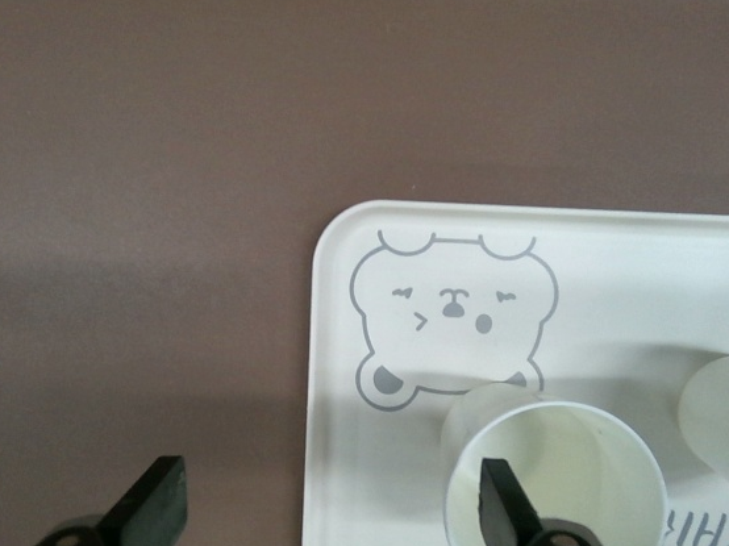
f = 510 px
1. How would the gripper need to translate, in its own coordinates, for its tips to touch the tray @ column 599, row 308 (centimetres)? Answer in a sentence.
The three-part move needed to put the fingertips on the tray @ column 599, row 308 is 13 centimeters right, 5 centimeters up and 9 centimeters forward.
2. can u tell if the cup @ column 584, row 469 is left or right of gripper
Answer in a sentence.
Relative to my fingers, the cup @ column 584, row 469 is on my right.
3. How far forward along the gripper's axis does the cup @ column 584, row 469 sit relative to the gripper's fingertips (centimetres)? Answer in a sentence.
Along where the gripper points, the separation between its tips and the cup @ column 584, row 469 is 6 centimeters.
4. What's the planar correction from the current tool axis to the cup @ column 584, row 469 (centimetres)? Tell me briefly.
Shift 11 centimeters right and 2 centimeters down.
